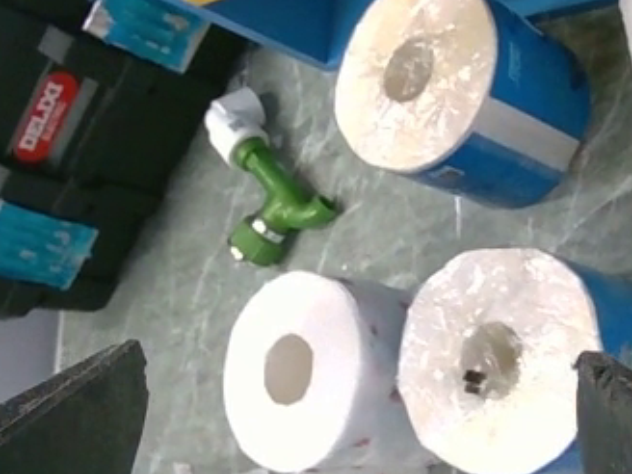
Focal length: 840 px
Rotate the picture 90 degrees clockwise: which edge, bottom or top, is the blue roll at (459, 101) now closer to?
Answer: Bottom.
To push the blue roll off the farther of the photo's left and right edges, which side of it do I poke, left or right?
Answer: Right.
